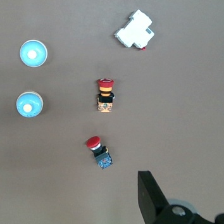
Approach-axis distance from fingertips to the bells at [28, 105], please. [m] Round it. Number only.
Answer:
0.41
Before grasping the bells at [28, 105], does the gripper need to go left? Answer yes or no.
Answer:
yes
